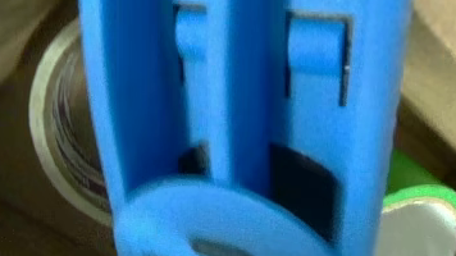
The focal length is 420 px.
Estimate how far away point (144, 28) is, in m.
0.068
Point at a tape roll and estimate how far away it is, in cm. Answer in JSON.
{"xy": [63, 136], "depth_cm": 15.5}
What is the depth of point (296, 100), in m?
0.065
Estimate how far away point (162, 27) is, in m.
0.070
